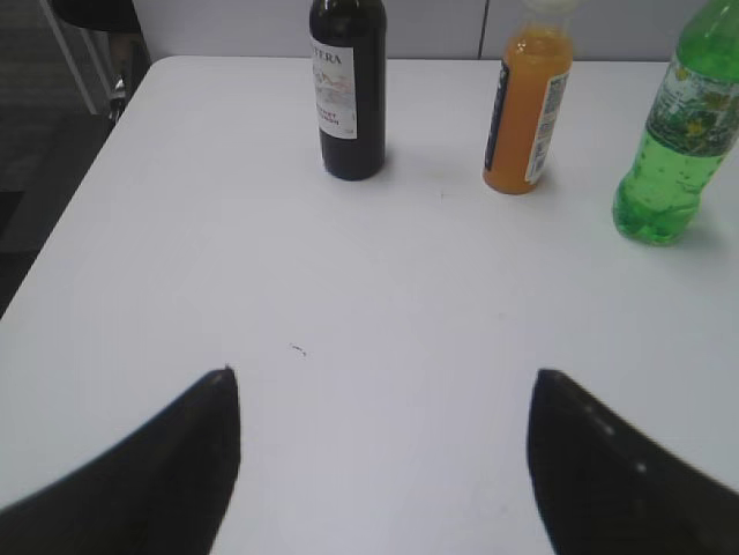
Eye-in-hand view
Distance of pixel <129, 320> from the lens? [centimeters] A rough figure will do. approximately 39 cm
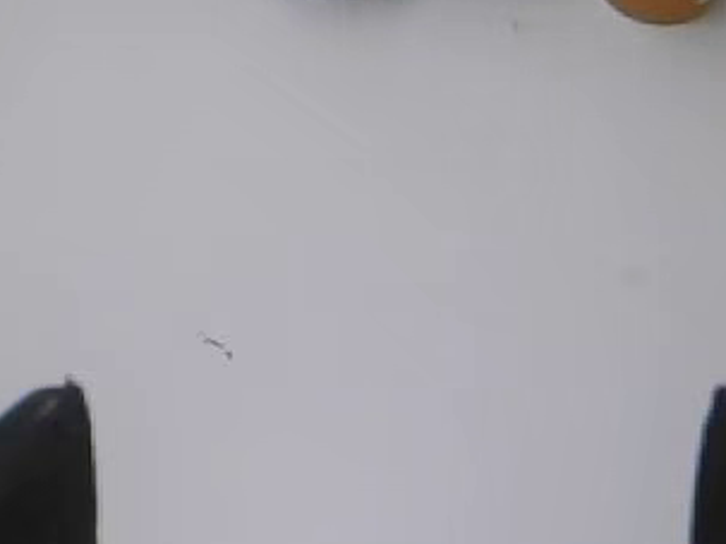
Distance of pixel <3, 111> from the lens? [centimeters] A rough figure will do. approximately 45 cm
